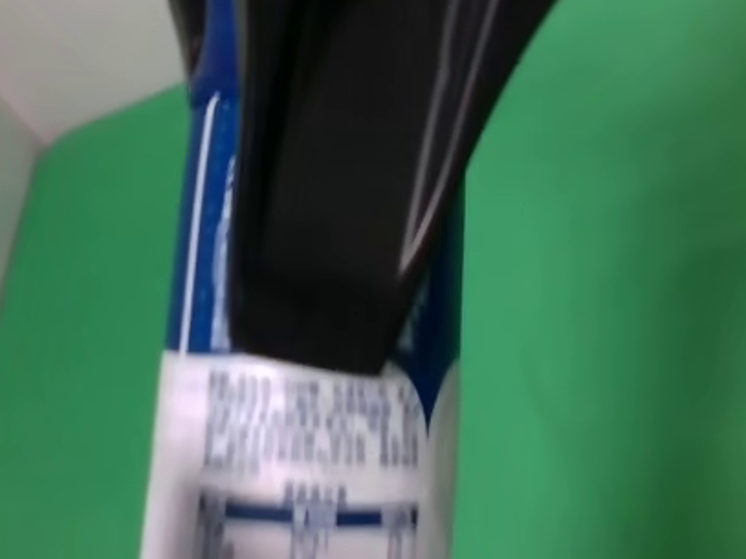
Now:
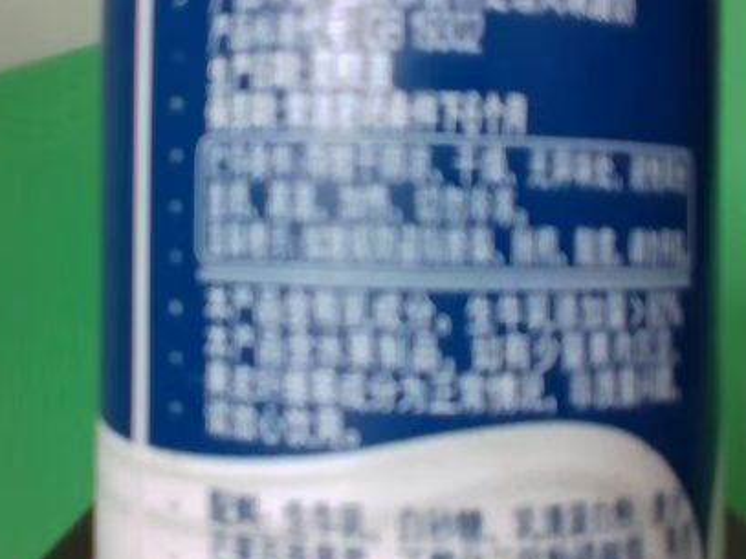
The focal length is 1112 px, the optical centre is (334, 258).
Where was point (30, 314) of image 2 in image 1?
[140, 311]
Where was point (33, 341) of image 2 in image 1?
[145, 333]
